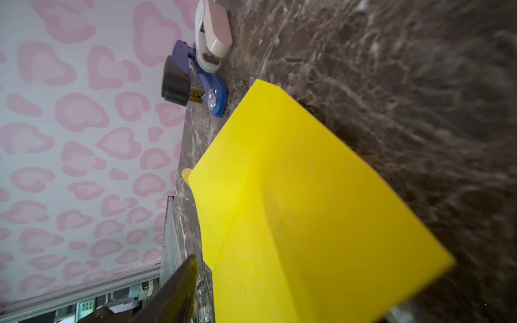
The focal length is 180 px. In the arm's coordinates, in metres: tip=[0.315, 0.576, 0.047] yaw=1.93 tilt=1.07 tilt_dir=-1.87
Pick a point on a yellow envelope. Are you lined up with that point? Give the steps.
Yellow envelope: pixel (318, 248)
Where the gripper would land if it went straight down: (293, 254)
Gap right in the image ≈ 0.018 m
Gap up in the image ≈ 0.009 m
Image right, in the arm's axes = (cos(yaw), sin(yaw)) = (cos(1.93), sin(1.93)) = (-0.352, 0.936)
Image up, in the arm's axes = (-sin(yaw), cos(yaw)) = (-0.936, -0.352)
Move = gap right * image right + gap up * image up = 0.018 * (-0.352, 0.936) + 0.009 * (-0.936, -0.352) = (-0.015, 0.014) m
Target = tip + move = (0.315, 0.576) + (-0.015, 0.014) = (0.300, 0.590) m
Distance to move = sqrt((-0.015)^2 + 0.014^2) = 0.021 m
Lined up (within 0.02 m)? 0.021 >= 0.02, so no
